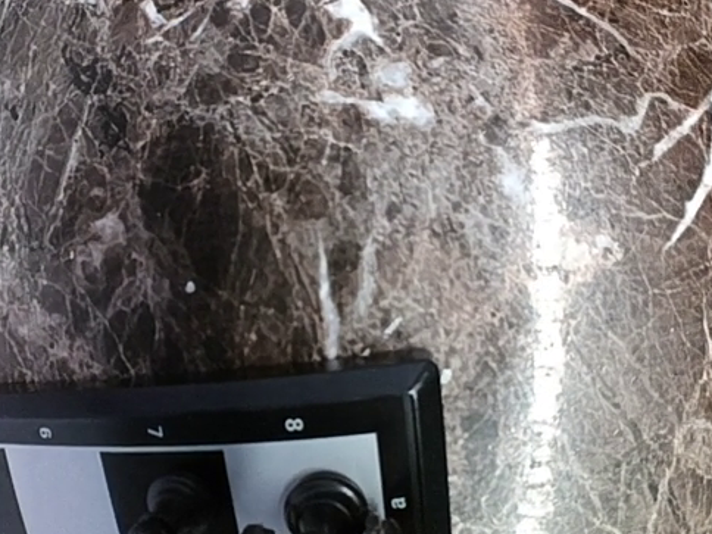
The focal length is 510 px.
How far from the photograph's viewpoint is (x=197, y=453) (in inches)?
3.96

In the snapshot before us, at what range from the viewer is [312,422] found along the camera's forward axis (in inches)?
3.92

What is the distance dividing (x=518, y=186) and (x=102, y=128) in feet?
0.35

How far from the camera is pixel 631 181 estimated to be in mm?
113

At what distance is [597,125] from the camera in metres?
0.11

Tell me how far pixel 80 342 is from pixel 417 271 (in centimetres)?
8.9

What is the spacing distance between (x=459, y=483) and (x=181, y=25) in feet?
0.45

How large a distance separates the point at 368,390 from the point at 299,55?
8.1cm

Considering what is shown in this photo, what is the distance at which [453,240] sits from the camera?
0.12 m

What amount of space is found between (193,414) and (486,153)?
0.09m

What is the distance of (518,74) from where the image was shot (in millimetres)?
115

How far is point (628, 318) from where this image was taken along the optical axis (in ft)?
0.37

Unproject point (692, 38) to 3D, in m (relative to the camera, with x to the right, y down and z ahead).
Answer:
(0.097, -0.064, 0.112)

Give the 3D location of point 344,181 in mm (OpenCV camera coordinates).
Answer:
(-2, -20, 116)

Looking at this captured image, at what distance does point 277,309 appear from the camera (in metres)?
0.12

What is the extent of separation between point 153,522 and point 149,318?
5.3cm

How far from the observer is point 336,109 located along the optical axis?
0.382ft

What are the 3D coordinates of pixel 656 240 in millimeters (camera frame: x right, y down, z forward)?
(76, -7, 113)
